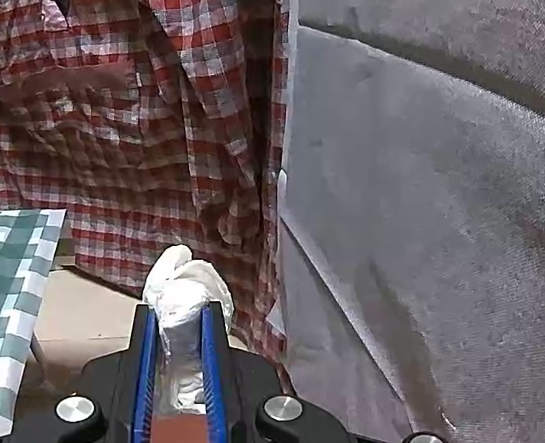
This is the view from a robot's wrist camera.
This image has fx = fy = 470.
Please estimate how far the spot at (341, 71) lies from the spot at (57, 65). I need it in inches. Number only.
20.0
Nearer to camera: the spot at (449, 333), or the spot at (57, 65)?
spot at (449, 333)
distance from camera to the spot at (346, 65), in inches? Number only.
12.5
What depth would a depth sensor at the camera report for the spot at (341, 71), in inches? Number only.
12.8
